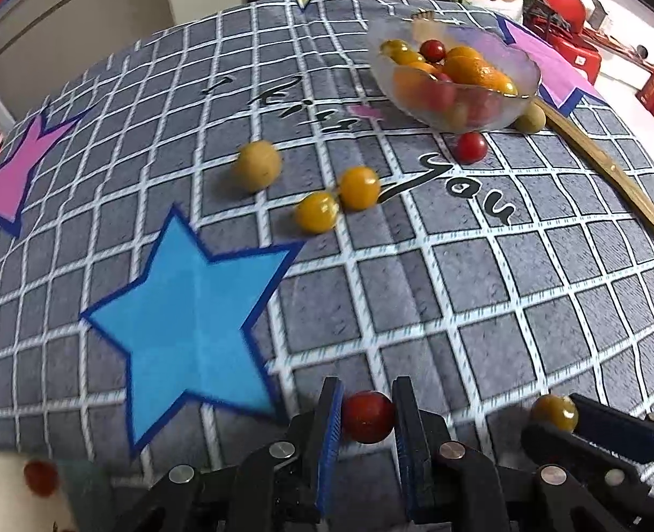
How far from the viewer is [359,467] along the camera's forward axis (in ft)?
0.384

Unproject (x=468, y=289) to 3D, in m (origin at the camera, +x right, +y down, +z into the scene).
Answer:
(0.069, 0.011, 0.150)

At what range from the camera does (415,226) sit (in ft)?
0.544

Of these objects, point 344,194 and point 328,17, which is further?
point 328,17

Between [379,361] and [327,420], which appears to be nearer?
[327,420]

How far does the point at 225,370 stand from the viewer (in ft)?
0.454

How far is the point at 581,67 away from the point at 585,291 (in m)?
1.571

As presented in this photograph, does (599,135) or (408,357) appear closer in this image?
(408,357)

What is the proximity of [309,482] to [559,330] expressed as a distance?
14.5cm

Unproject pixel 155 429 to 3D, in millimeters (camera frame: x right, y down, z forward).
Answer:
(-83, 73, 126)

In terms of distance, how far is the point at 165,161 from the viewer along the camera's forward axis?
0.200m

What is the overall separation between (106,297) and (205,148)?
0.112 metres

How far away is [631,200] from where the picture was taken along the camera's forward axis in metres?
0.172

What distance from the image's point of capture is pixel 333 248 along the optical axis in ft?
0.534

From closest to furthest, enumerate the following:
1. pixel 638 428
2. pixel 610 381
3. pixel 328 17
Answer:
pixel 638 428, pixel 610 381, pixel 328 17

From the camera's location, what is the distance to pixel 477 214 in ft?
0.561

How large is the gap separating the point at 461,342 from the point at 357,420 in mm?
64

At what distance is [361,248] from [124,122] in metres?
0.242

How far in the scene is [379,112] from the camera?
0.211 meters

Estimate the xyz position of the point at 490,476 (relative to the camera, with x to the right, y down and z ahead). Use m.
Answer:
(0.036, 0.047, 0.057)

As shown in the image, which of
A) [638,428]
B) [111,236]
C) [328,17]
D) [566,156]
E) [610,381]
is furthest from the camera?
[328,17]

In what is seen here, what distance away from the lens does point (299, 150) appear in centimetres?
19.4

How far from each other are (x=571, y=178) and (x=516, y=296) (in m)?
0.120
